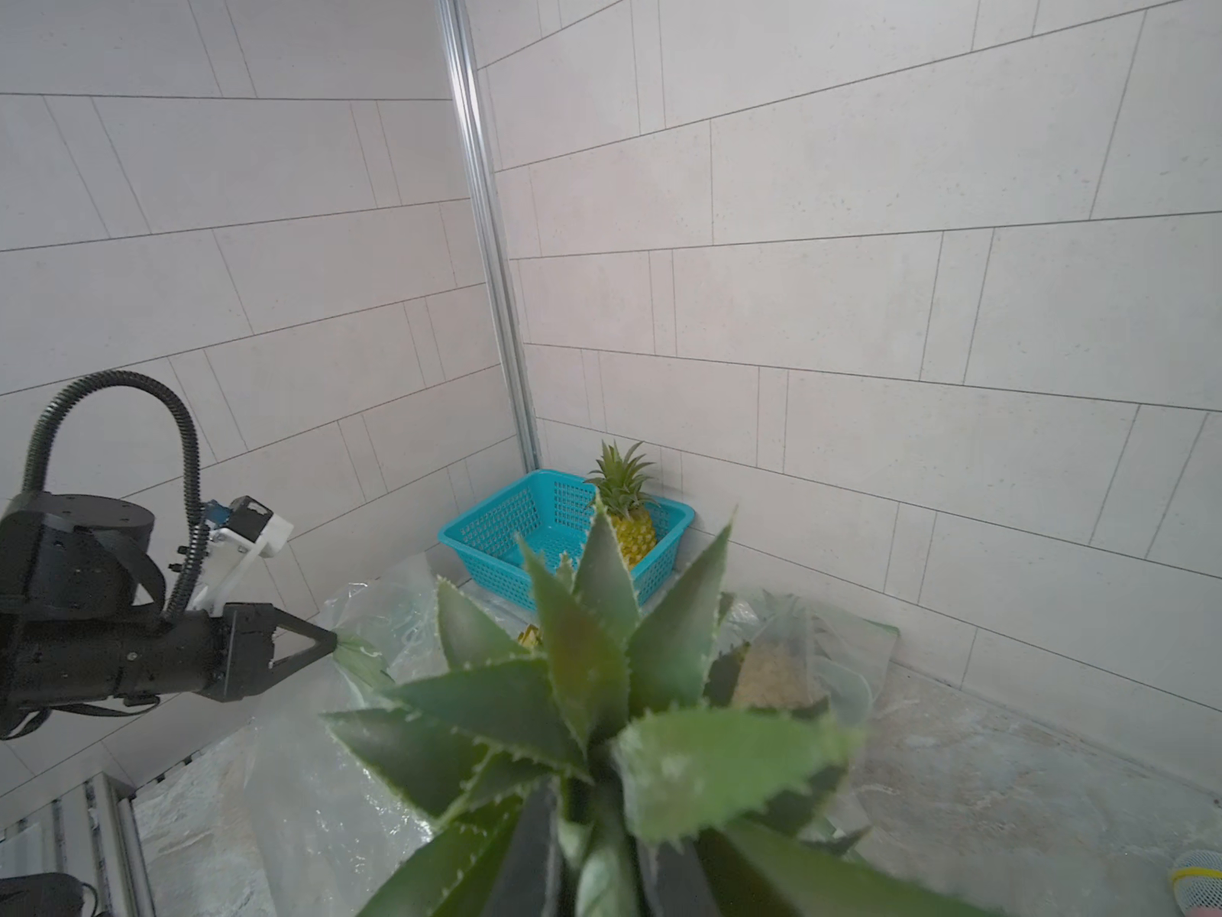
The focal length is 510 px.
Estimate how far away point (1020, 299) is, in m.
0.442
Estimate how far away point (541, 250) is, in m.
0.785
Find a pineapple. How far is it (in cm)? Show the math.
Location: (619, 479)
Opposite edges: (605, 443), (654, 546)
Size in pixels = √((654 - 605)² + (546 - 443)²) = 114 px
Real size ≈ 16.0 cm
Depth = focal length × real size / size in pixels = 510 × 16.0 / 114 = 71.6 cm
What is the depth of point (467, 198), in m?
0.816
